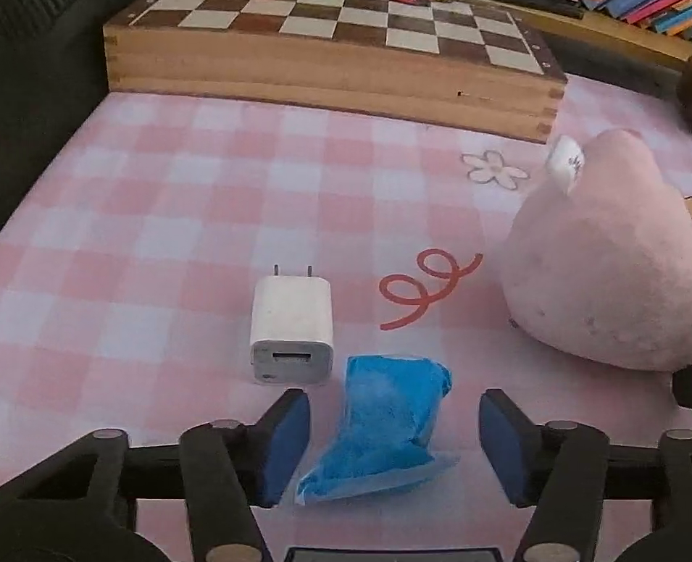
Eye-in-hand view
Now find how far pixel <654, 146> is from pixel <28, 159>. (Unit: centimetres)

41.9 centimetres

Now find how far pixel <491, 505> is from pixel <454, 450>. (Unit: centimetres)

2.3 centimetres

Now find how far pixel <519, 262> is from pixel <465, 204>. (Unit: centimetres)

8.9 centimetres

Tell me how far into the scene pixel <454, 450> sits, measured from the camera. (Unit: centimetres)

17.4 centimetres

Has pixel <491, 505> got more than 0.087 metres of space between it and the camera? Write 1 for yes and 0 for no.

1

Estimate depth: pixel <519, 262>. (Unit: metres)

0.186 metres

